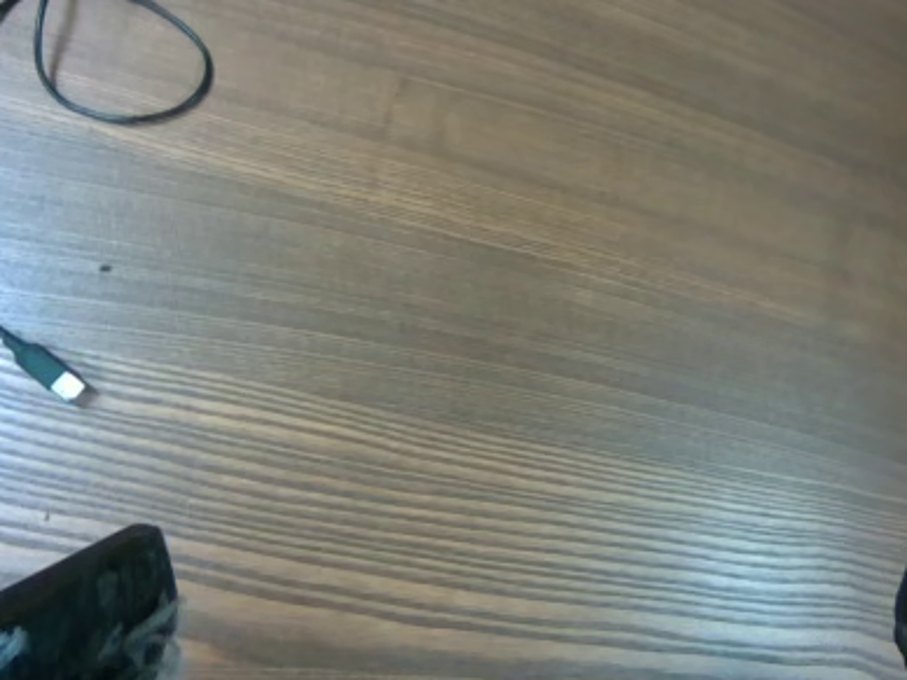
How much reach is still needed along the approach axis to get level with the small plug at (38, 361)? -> 27.2 centimetres
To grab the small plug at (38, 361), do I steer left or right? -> left
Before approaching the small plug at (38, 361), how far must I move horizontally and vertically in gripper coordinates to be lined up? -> left by 26.8 centimetres; down by 12.9 centimetres
